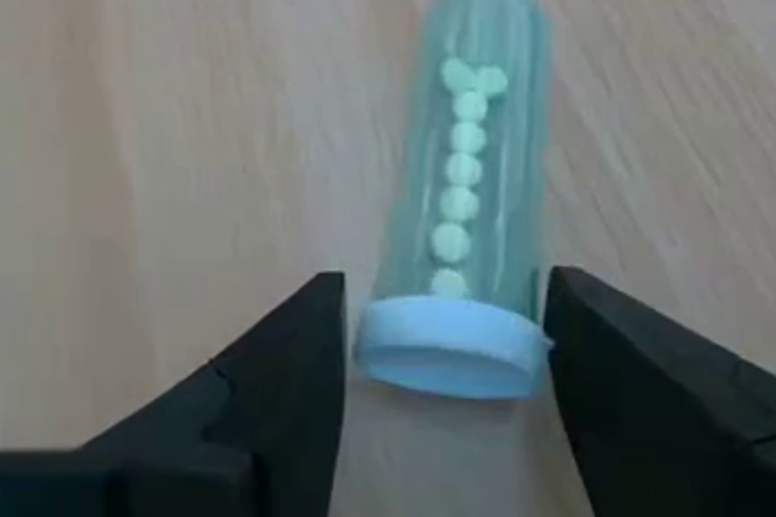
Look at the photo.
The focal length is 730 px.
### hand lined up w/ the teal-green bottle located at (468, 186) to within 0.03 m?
Yes

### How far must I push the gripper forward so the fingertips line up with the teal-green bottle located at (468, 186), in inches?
About 0.4 in.

